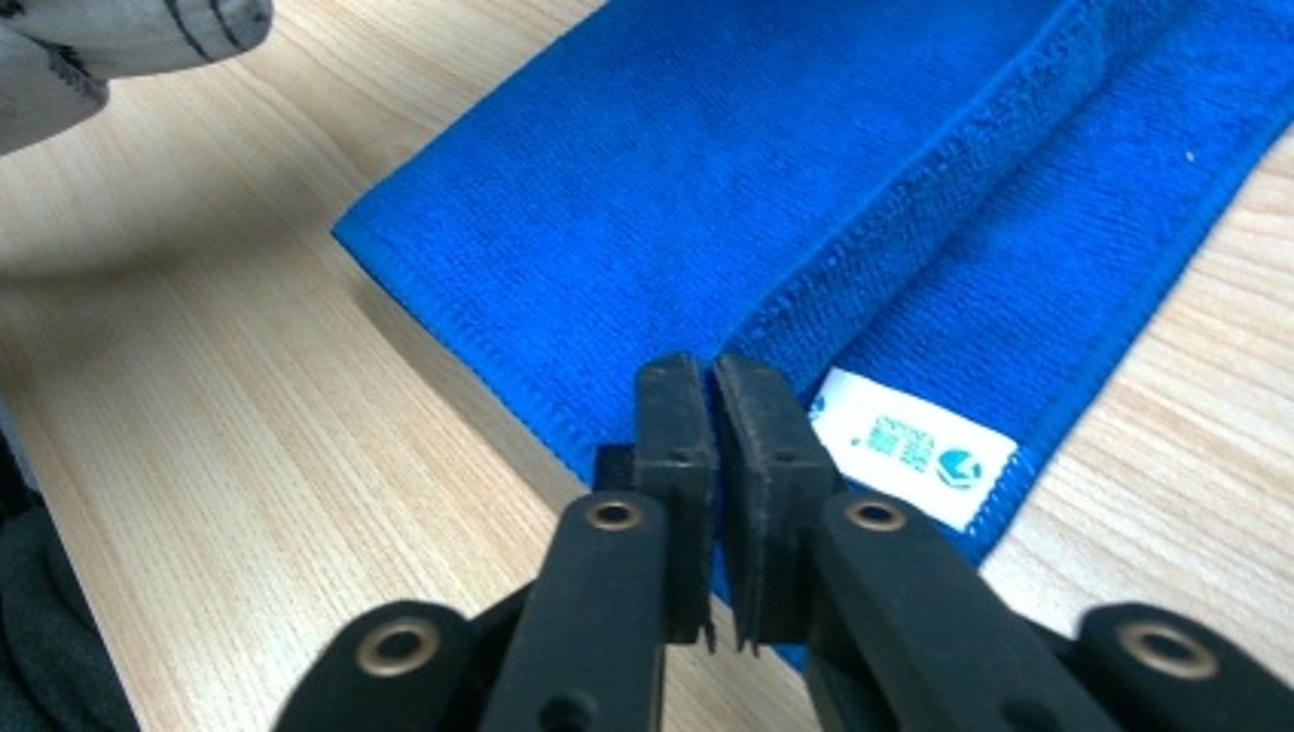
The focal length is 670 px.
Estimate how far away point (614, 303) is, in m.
0.14
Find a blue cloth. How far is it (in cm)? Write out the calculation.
Pixel: (733, 181)
Endpoints: (376, 279), (1170, 279)
Size in the image = 1170 − 376 = 794 px
Actual size ≈ 17.7 cm
Distance from the camera = focal length × actual size ÷ size in the image = 670 × 17.7 ÷ 794 = 14.9 cm
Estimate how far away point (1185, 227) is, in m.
0.14
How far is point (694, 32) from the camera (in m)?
0.19
